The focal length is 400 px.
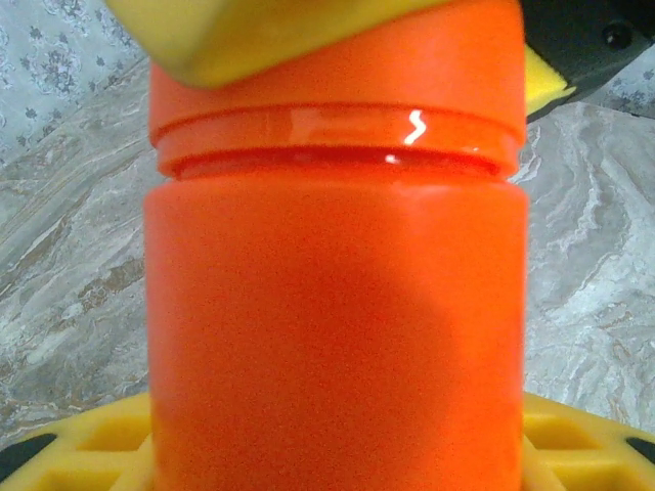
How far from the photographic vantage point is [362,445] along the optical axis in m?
0.046

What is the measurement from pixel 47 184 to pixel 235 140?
1.561 ft

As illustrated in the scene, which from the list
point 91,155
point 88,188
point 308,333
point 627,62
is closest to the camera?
point 308,333

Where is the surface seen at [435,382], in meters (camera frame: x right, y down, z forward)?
(0.012, 0.016, 0.047)

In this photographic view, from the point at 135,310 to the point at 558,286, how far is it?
0.372 m

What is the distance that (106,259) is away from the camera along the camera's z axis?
1.210 ft

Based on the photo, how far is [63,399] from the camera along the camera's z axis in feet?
0.981

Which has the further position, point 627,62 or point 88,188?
point 88,188

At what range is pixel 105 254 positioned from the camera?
0.373 meters

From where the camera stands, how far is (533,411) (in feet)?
0.224

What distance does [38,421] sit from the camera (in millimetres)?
290

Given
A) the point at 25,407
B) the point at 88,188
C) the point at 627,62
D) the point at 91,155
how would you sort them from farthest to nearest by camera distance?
1. the point at 91,155
2. the point at 88,188
3. the point at 25,407
4. the point at 627,62

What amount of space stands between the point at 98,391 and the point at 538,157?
1.597 feet

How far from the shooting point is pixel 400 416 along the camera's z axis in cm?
4.6

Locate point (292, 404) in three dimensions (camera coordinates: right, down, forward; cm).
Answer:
(-0.5, 1.8, 4.6)

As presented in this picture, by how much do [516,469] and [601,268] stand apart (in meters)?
0.388

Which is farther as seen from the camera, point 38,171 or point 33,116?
point 33,116

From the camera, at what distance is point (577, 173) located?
17.29 inches

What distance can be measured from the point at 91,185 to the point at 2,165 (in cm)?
11.8

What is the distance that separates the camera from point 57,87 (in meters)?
0.482

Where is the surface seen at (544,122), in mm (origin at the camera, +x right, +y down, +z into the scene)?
(261, -152, 488)

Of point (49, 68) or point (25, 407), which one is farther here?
point (49, 68)

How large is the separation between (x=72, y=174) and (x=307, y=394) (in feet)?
1.586
